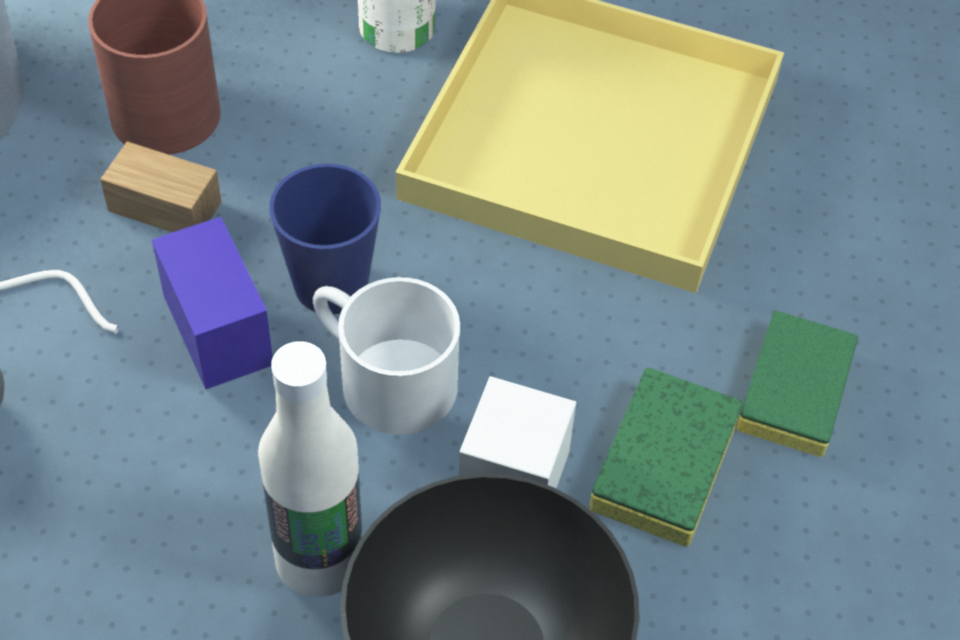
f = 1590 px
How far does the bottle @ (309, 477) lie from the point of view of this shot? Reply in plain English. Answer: 94.6 centimeters.
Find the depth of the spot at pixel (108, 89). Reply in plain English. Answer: It's 125.3 centimeters away.
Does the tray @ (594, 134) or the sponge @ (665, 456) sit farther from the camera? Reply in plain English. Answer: The farther one is the tray.
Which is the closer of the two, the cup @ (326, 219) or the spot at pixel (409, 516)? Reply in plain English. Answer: The spot at pixel (409, 516), by the look of it.
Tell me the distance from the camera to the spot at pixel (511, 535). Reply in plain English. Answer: I'd say 106.6 centimeters.
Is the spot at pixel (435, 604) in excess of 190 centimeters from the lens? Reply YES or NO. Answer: NO
